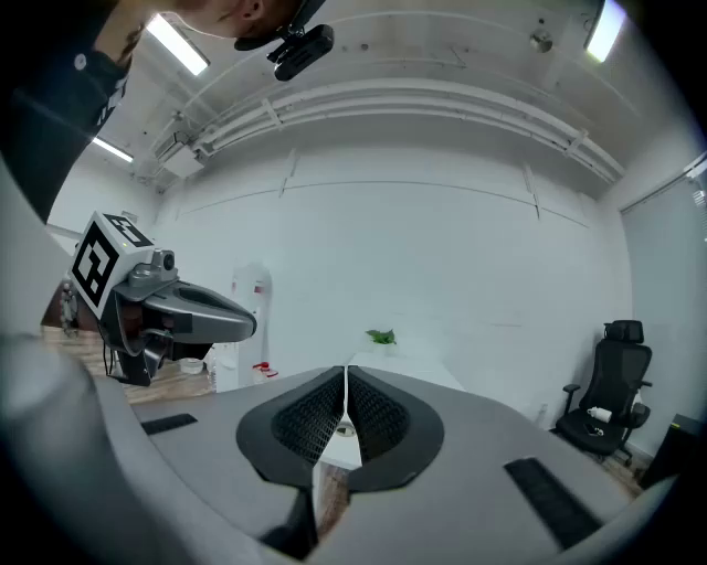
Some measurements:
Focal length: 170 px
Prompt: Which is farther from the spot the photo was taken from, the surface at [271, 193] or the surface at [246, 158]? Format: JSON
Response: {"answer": "surface at [246, 158]"}

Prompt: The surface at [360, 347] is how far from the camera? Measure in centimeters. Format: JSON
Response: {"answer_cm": 116}

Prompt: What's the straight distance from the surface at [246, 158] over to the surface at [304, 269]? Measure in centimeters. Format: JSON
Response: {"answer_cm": 205}

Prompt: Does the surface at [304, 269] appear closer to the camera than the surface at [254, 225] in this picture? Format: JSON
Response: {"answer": true}

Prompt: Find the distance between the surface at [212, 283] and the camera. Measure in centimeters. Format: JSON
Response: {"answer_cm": 165}

